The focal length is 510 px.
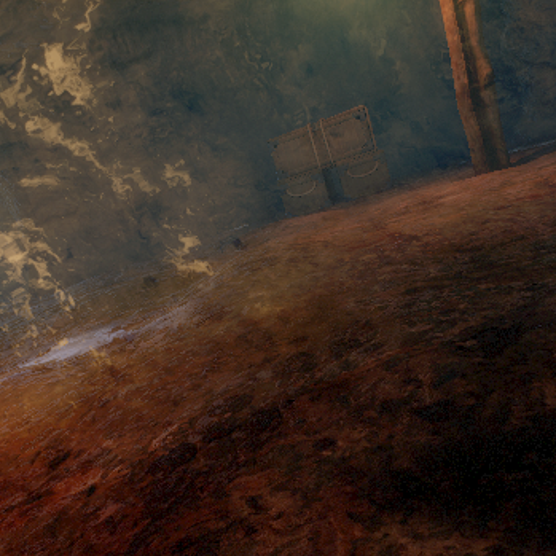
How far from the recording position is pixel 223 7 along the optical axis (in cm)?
1252

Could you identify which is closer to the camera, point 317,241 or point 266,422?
point 266,422

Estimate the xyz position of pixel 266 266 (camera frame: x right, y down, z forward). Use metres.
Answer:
(-0.12, -0.09, 5.03)

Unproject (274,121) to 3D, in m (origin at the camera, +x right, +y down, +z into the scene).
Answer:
(-0.13, -4.40, 14.84)

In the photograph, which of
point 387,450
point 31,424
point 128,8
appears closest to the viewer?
point 387,450

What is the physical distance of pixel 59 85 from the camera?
11.9 metres

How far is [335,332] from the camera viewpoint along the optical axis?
2.95m

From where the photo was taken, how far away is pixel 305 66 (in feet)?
45.8

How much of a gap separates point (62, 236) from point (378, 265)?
33.0 ft

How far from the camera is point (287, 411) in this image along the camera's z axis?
2117 millimetres

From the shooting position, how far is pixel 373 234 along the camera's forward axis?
552 centimetres

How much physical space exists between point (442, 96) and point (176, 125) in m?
6.98

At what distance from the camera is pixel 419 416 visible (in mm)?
1765

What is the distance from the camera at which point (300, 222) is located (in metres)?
8.87

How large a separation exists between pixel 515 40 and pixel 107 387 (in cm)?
1121

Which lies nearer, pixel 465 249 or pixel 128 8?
pixel 465 249

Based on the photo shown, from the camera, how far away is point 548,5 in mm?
10155

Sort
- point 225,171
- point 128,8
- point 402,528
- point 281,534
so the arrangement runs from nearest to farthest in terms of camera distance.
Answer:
point 402,528, point 281,534, point 128,8, point 225,171

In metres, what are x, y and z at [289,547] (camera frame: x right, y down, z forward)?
(0.03, 0.72, 1.31)

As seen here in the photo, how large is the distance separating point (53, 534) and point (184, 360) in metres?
1.48

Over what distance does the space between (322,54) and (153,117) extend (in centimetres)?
479

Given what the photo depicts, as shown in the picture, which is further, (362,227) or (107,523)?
(362,227)

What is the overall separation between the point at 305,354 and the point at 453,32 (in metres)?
6.41
